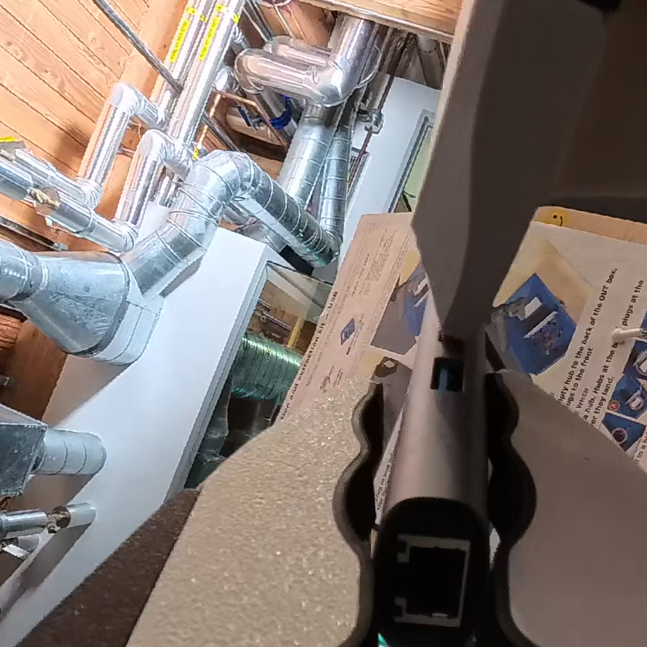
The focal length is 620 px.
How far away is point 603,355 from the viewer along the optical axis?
0.434 metres

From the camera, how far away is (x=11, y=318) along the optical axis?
3.420 metres

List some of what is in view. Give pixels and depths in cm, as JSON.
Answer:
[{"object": "hub", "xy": [429, 495], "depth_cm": 7.6}]

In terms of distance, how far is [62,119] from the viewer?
333.5cm

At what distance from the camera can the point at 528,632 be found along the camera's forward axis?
64 millimetres

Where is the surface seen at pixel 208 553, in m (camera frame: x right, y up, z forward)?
(-0.014, -0.032, 0.082)

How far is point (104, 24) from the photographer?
341.2cm

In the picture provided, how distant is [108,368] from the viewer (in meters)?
3.255

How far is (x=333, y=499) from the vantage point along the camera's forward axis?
9.1cm

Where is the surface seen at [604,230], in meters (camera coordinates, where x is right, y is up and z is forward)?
(0.222, 0.067, 0.467)

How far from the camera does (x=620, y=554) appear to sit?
0.240 feet
